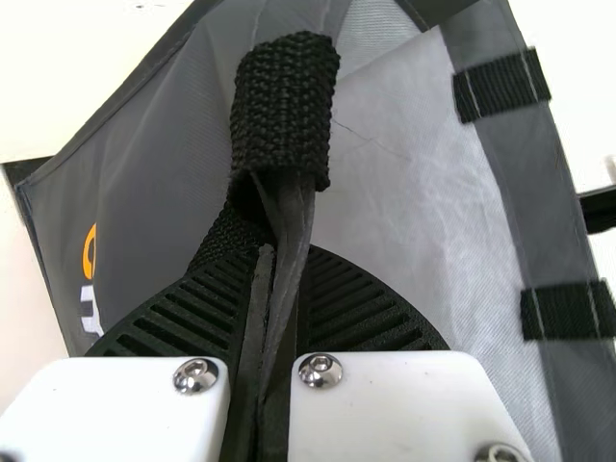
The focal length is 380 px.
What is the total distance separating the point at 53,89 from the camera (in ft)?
1.41

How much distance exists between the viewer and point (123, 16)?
49.3cm

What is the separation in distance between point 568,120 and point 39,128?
0.55 metres

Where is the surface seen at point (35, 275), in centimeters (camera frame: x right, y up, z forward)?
(-27.9, -4.6, 38.2)

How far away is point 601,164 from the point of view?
0.35m

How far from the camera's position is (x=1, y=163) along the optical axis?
0.39 metres

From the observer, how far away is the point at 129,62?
0.48 metres

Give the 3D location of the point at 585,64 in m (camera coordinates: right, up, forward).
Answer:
(0.254, 0.151, 0.343)

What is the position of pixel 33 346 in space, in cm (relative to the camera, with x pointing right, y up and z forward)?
(-27.2, -11.5, 36.9)

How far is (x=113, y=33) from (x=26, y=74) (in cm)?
11.9

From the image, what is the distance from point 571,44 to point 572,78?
0.098ft

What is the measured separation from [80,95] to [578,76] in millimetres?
530

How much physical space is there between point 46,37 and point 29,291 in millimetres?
296

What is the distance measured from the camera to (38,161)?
0.40m

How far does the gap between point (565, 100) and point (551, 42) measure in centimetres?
5.6

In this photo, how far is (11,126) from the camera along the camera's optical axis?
1.309ft

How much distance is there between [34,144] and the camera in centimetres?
40.5

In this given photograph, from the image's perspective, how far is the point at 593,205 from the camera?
1.201ft
